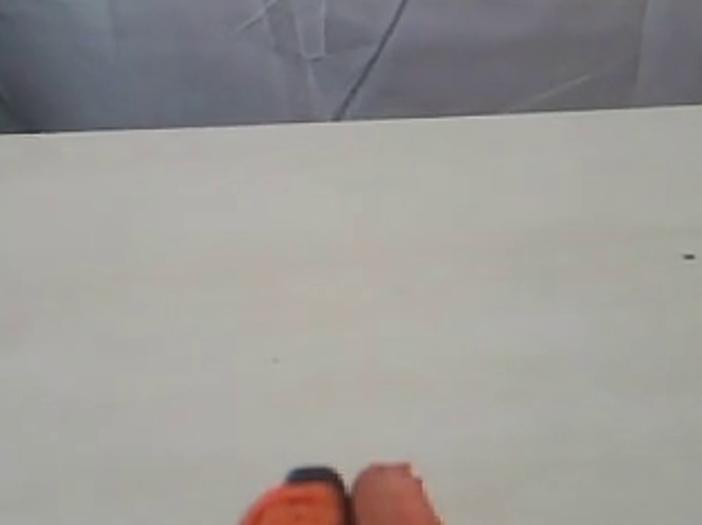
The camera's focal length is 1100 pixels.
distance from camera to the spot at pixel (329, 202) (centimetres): 60.5
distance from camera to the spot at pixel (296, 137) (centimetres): 68.5
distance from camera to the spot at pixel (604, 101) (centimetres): 87.8
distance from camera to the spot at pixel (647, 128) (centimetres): 70.4
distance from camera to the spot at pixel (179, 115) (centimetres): 85.7
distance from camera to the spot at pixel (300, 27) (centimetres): 82.4
